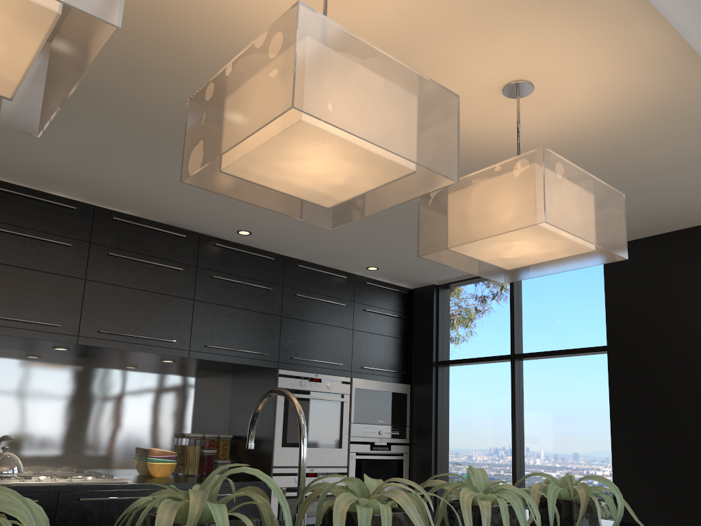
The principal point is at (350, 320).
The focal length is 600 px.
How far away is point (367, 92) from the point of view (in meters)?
1.43

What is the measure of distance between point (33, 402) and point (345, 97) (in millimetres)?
3556

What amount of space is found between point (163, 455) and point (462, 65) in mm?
3357

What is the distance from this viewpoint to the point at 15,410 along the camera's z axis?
3.96 m

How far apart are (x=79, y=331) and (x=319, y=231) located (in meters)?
1.64

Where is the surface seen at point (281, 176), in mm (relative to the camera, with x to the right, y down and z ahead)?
(-192, -404, 1688)

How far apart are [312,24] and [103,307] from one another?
285 cm

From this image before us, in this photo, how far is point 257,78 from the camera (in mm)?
1415

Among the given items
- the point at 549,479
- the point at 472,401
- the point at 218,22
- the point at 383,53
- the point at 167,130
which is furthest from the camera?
the point at 472,401

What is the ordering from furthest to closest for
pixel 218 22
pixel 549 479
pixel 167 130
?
pixel 167 130 > pixel 218 22 > pixel 549 479

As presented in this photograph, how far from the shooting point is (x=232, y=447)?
4844mm

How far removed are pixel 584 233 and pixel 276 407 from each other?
2.93 metres

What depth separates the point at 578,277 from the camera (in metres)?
4.43

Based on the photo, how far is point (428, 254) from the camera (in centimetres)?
232

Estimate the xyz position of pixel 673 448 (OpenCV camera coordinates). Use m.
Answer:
(1.96, 0.78, 3.66)

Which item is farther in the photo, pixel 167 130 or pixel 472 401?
pixel 472 401

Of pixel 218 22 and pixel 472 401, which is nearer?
pixel 218 22

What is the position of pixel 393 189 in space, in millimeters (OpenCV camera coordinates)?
(128, -393, 1806)

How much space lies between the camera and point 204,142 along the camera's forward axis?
1.59m

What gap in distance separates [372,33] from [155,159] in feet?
4.93

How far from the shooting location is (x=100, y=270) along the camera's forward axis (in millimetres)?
3751

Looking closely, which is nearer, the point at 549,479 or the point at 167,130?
the point at 549,479

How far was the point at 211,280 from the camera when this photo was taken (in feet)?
13.9
